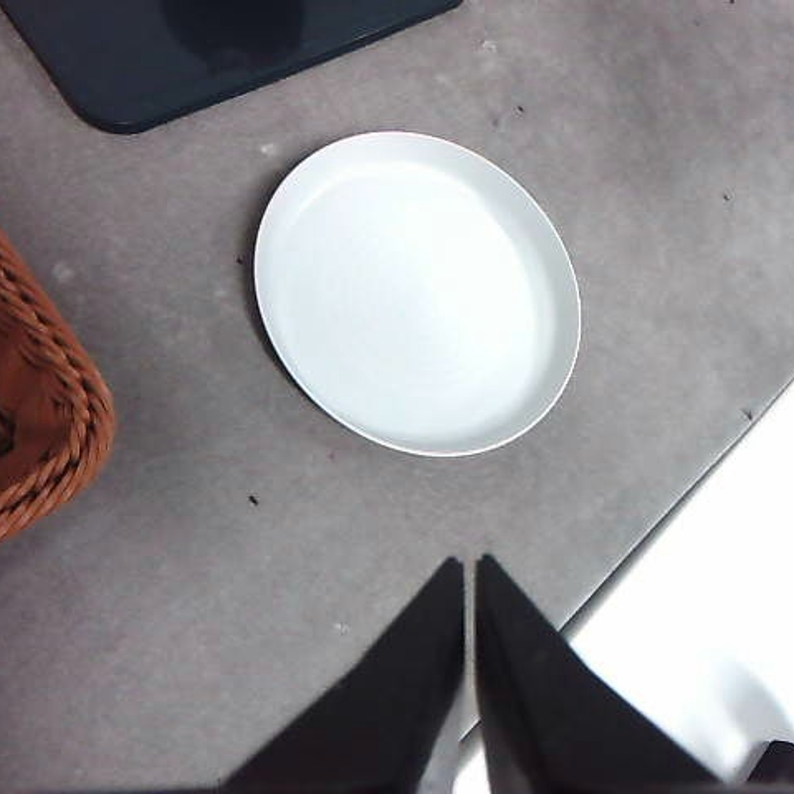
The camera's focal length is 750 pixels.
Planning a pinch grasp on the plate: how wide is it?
190 mm

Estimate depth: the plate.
421 mm

